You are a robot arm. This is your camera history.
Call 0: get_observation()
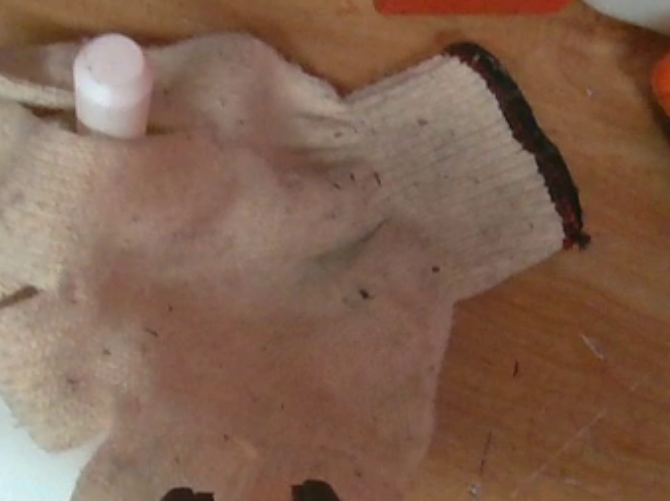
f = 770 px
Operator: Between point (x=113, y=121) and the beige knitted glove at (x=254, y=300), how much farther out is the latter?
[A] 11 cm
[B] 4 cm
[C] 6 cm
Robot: B
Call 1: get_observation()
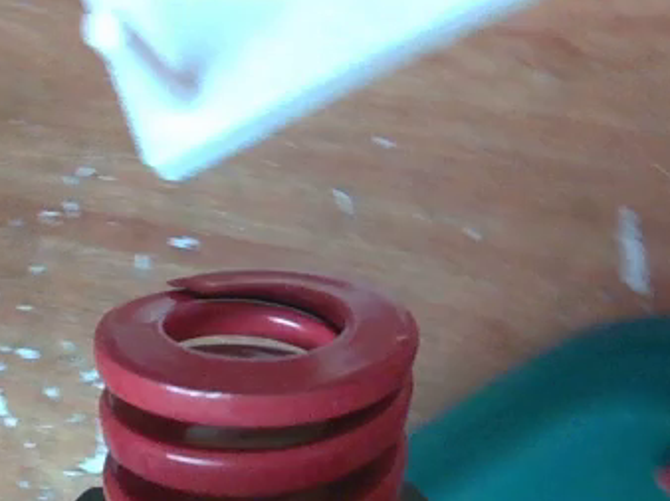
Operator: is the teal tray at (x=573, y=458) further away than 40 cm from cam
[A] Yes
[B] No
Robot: B
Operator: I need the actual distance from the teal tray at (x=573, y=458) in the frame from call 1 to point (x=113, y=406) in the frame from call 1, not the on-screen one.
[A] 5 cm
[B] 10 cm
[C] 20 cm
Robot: C
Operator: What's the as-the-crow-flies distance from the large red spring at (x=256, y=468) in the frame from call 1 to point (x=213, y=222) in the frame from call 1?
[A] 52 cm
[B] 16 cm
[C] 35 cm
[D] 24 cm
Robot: D
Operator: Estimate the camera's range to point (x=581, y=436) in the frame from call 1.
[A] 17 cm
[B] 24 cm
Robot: B
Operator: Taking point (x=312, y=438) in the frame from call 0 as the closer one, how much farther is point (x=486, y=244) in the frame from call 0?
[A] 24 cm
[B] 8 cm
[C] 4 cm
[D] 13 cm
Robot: B
